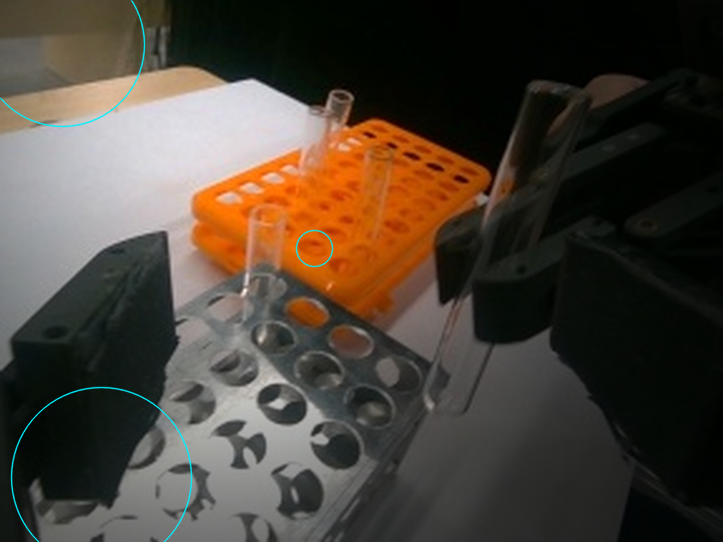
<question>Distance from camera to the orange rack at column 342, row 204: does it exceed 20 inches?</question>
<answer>No.</answer>
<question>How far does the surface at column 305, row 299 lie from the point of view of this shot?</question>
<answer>9.6 inches from the camera.</answer>
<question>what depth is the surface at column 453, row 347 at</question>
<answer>Roughly 6.2 inches.</answer>
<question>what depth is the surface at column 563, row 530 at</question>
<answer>The depth is 10.9 inches.</answer>
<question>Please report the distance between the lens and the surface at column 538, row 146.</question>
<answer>5.2 inches or so.</answer>
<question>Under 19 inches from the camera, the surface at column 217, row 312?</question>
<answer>Yes.</answer>
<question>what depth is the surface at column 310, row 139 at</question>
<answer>Roughly 12.5 inches from the viewpoint.</answer>
